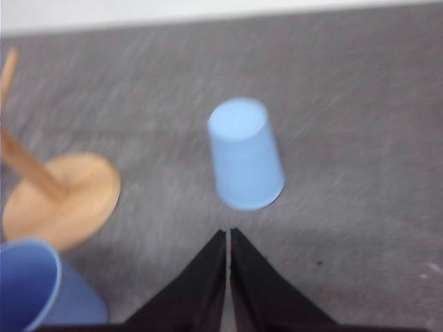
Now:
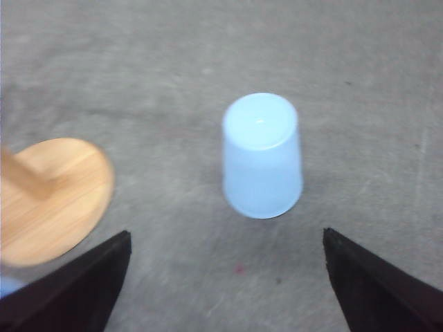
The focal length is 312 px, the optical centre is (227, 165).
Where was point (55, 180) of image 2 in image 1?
[71, 187]
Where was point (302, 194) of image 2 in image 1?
[283, 189]
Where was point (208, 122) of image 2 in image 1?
[202, 136]
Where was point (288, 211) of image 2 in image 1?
[272, 202]
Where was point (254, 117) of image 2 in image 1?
[236, 114]
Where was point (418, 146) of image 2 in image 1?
[382, 147]
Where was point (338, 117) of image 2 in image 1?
[313, 127]
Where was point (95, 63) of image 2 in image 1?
[105, 96]
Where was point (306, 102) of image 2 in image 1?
[286, 117]
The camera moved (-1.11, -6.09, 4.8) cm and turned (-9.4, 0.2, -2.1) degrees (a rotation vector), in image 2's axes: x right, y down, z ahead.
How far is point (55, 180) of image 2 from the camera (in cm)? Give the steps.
Match in image 1: (71, 187)
Lens distortion: small
Corrected for the turn = (71, 187) rotated by (9.4, -0.2, 2.1) degrees = (69, 130)
Shift in y = 130 − 180 = -50 px
Pixels from centre = 130 − 165 = -35 px
Depth = (focal length × move down − pixels from centre × move ahead) ÷ shift = (312 × (-6.09) − (-35) × 4.8) ÷ (-50) = (-1900.08 − (-168)) ÷ (-50) = -1732.08 ÷ (-50) = 34.6 cm
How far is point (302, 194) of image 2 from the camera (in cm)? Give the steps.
Match in image 1: (283, 189)
Lens distortion: small
Corrected for the turn = (283, 189) rotated by (9.4, -0.2, 2.1) degrees = (282, 140)
Shift in y = 140 − 194 = -54 px
Pixels from centre = 140 − 165 = -25 px
Depth = (focal length × move down − pixels from centre × move ahead) ÷ shift = (312 × (-6.09) − (-25) × 4.8) ÷ (-54) = (-1900.08 − (-120)) ÷ (-54) = -1780.08 ÷ (-54) = 33.0 cm
